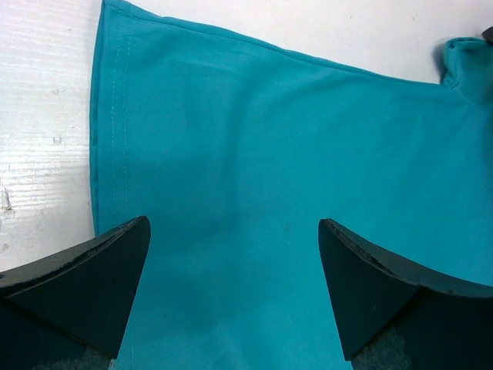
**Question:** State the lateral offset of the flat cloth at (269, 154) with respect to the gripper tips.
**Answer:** About 0.9 in to the right, I think.

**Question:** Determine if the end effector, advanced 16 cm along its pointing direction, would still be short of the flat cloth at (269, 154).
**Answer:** no

